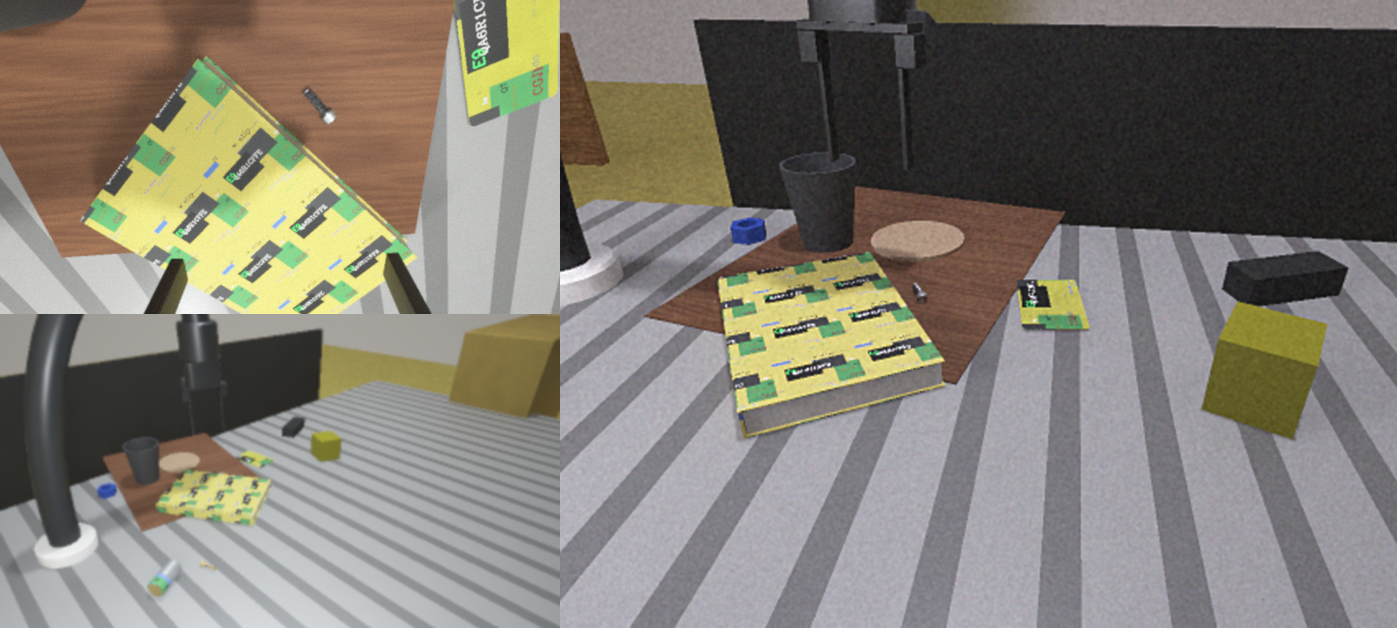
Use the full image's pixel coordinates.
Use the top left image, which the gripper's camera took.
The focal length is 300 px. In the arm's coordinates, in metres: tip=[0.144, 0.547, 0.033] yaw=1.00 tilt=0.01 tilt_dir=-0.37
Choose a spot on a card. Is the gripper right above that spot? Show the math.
Card: pixel (509, 29)
Going straight down, the gripper lands at: (283, 152)
Error right in the picture ≈ 0.130 m
Error up in the picture ≈ 0.063 m
Picture right, in the arm's axes = (cos(yaw), sin(yaw)) = (cos(1.00), sin(1.00)) = (0.540, 0.841)
Picture up, in the arm's axes = (-sin(yaw), cos(yaw)) = (-0.841, 0.540)
Move = error right · picture right + error up · picture up = 0.130 · (0.540, 0.841) + 0.063 · (-0.841, 0.540) = (0.017, 0.143) m
Goal = tip + move = (0.144, 0.547) + (0.017, 0.143) = (0.161, 0.690) m
Length of the move = √(0.017² + 0.143²) = 0.144 m
Lined up (within 0.02 m)? 0.144 ≥ 0.02, so no
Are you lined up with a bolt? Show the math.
Bolt: pixel (320, 106)
Going straight down, the gripper lands at: (283, 152)
Error right in the picture ≈ 0.023 m
Error up in the picture ≈ 0.023 m
Picture right, in the arm's axes = (cos(yaw), sin(yaw)) = (cos(1.00), sin(1.00)) = (0.540, 0.841)
Picture up, in the arm's axes = (-sin(yaw), cos(yaw)) = (-0.841, 0.540)
Move = error right · picture right + error up · picture up = 0.023 · (0.540, 0.841) + 0.023 · (-0.841, 0.540) = (-0.007, 0.032) m
Goal = tip + move = (0.144, 0.547) + (-0.007, 0.032) = (0.137, 0.579) m
Length of the move = √((-0.007)² + 0.032²) = 0.033 m
Lined up (within 0.02 m)? 0.033 ≥ 0.02, so no
